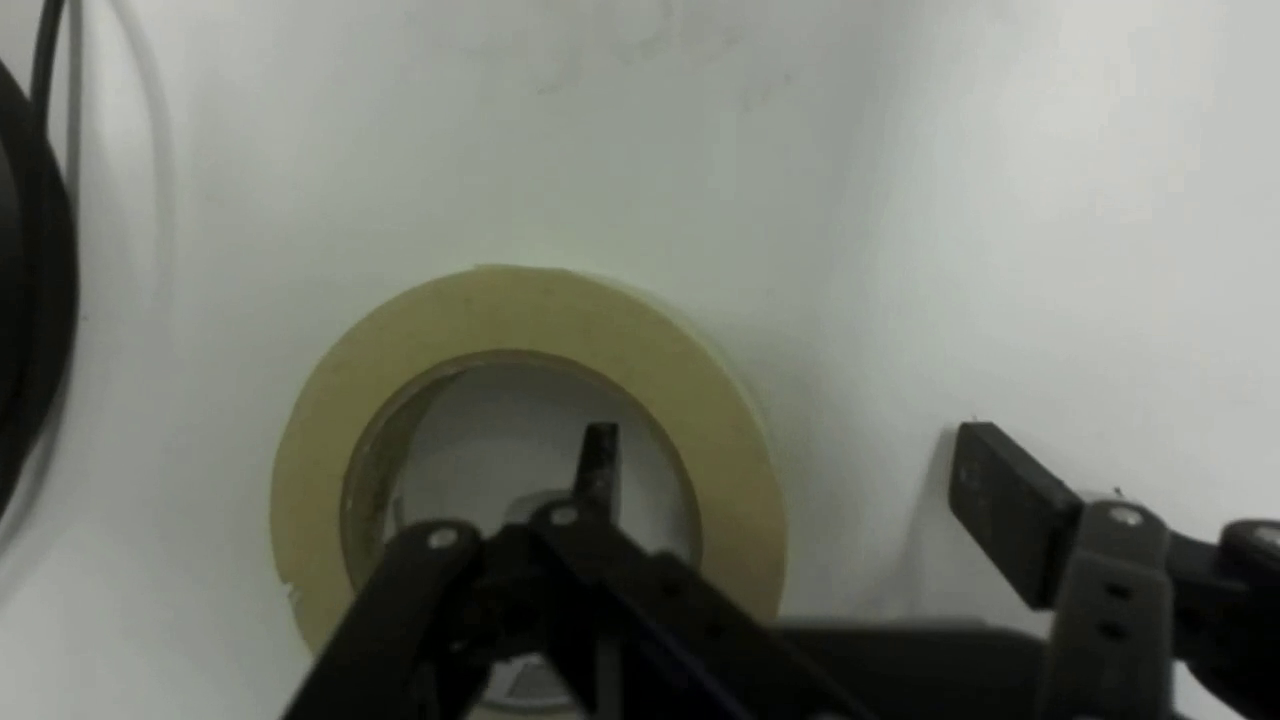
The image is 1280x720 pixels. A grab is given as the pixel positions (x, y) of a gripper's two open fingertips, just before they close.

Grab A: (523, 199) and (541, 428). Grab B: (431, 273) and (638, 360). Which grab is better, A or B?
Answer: A

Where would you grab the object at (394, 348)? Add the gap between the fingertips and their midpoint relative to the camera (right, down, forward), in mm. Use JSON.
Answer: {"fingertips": [[487, 222], [519, 414]], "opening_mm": 44, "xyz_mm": [-31, -9, 167]}

